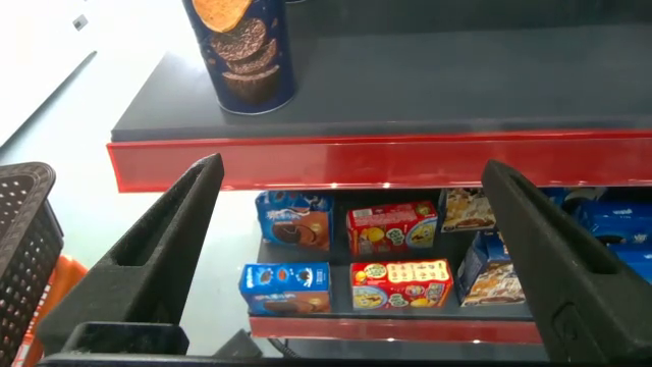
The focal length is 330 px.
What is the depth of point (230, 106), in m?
0.248
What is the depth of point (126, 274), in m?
0.075
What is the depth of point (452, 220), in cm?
54.8
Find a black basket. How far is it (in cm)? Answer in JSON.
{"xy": [31, 229], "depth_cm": 26.9}
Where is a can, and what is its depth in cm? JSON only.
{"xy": [238, 25], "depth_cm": 20.2}
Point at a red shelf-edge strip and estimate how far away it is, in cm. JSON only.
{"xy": [564, 157], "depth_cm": 24.0}
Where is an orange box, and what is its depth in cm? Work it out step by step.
Position in the image: (394, 284)
Edges: (352, 287), (452, 282)
Size in pixels = √((452 - 352)² + (287 - 282)²) = 100 px
True size ≈ 13.9 cm
Distance from the camera = focal length × true size / size in pixels = 330 × 13.9 / 100 = 45.9 cm
